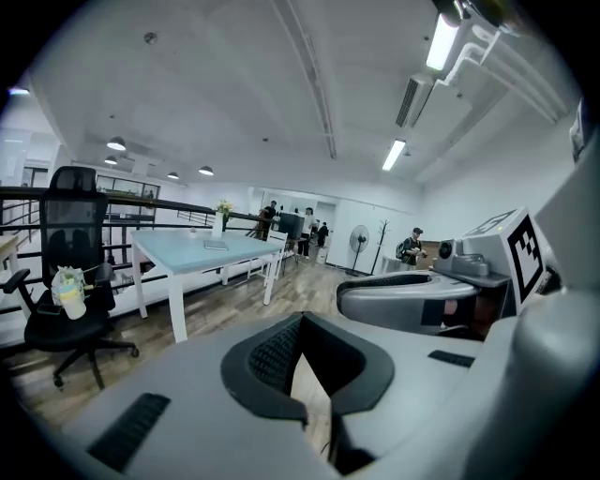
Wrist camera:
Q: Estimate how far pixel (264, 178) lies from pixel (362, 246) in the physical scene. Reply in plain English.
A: Straight line: 3.94 meters.
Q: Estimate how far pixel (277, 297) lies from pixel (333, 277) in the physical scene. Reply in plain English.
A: Straight line: 1.77 meters.
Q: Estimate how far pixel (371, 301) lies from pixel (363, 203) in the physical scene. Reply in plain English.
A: Straight line: 4.40 meters.
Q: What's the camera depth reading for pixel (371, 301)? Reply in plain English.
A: It's about 0.09 meters away.
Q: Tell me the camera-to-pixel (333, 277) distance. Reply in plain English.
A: 3.27 meters from the camera.
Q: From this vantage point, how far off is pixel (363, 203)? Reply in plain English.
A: Maybe 3.91 meters.
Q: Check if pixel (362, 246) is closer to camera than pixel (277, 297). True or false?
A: false
